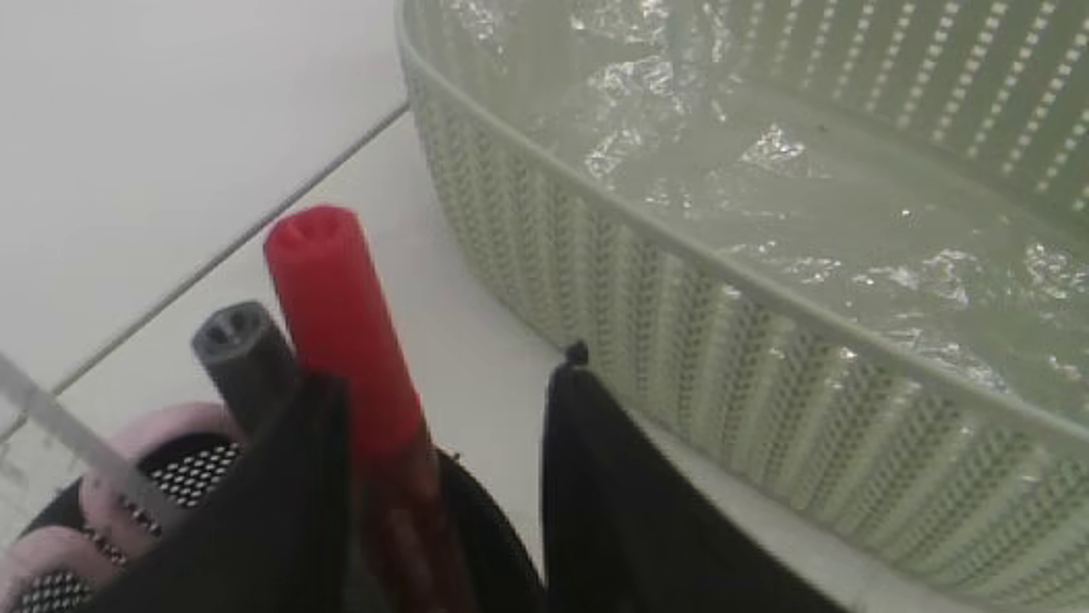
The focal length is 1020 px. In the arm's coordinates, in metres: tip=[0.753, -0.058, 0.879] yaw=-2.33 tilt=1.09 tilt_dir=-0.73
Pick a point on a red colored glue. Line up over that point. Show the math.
Red colored glue: at (355, 336)
Going straight down, the gripper lands at: (451, 478)
Offset right in the image ≈ -0.010 m
Offset up in the image ≈ 0.007 m
Image right, in the arm's axes = (cos(yaw), sin(yaw)) = (cos(-2.33), sin(-2.33)) = (-0.688, -0.725)
Image up, in the arm's axes = (-sin(yaw), cos(yaw)) = (0.725, -0.688)
Move = offset right · image right + offset up · image up = -0.010 · (-0.688, -0.725) + 0.007 · (0.725, -0.688) = (0.012, 0.002) m
Target = tip + move = (0.753, -0.058) + (0.012, 0.002) = (0.765, -0.056) m
Distance to move = √(0.012² + 0.002²) = 0.012 m
Lined up before the move (within 0.02 m)? 0.012 < 0.02, so yes
